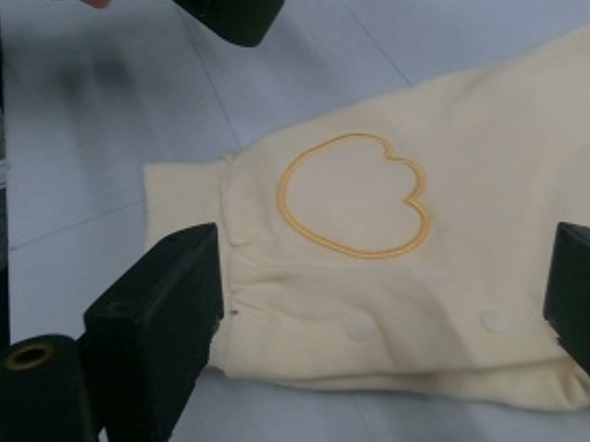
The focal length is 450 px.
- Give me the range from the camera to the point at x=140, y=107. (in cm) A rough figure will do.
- around 24 centimetres
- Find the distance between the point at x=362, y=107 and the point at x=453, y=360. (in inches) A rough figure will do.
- around 5 inches
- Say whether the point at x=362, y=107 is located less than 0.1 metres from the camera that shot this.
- no
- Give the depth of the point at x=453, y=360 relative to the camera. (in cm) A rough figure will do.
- around 13 centimetres
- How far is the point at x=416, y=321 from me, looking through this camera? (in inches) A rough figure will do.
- around 5 inches
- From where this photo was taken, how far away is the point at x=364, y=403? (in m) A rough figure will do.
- around 0.14 metres
